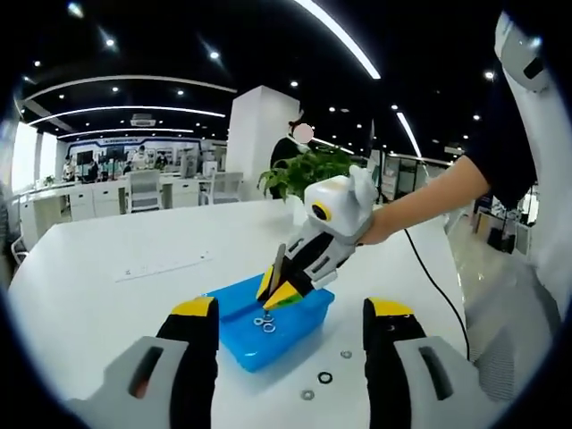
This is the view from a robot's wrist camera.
Between the surface at (143, 121) and the surface at (274, 142), the distance is four hundred thirty-four centimetres.
distance from the surface at (344, 338) to the surface at (233, 149) is roughly three hundred eighty-one centimetres
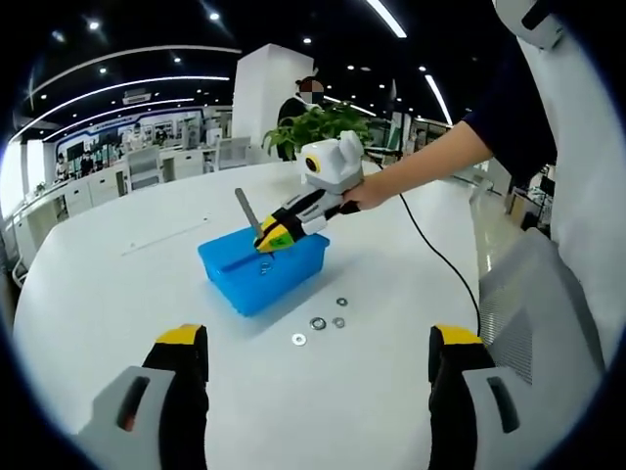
Between the surface at (313, 343) and the surface at (428, 124), the distance is six hundred seven centimetres.
distance from the surface at (254, 137) to the surface at (365, 104) is roughly three hundred thirty-three centimetres
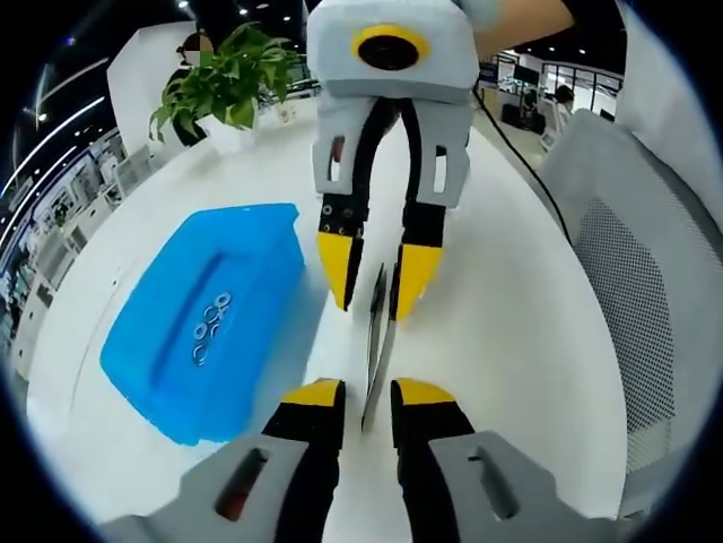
Between the surface at (189, 309) and the surface at (182, 364), the distance is five centimetres.
distance from the surface at (550, 303) to the surface at (210, 365) is roughly twenty-three centimetres
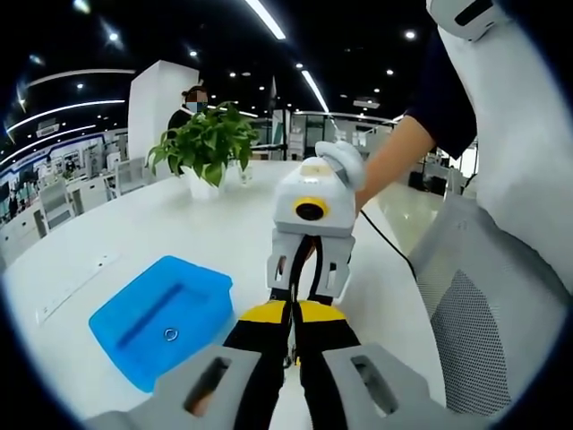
Between the surface at (232, 82) and the surface at (317, 246), the distance is four hundred ninety-two centimetres.
distance from the surface at (286, 225) to the surface at (226, 158) is roughly forty-eight centimetres
